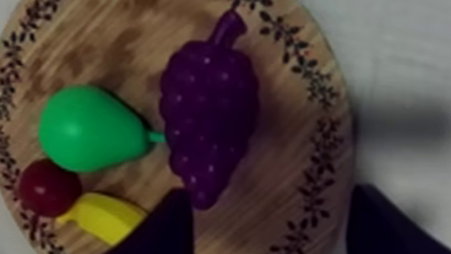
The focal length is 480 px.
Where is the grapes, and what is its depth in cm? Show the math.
Pixel: (207, 113)
Edge pixels: (164, 120), (259, 102)
Size in the image = √((259 - 164)² + (120 - 102)²) = 97 px
Physical size ≈ 6.5 cm
Distance = focal length × physical size / size in the image = 480 × 6.5 / 97 = 32.2 cm
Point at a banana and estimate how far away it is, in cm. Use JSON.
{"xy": [108, 217], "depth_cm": 35.2}
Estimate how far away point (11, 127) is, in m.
0.392
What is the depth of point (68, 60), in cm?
37.8
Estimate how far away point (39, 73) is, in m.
0.382
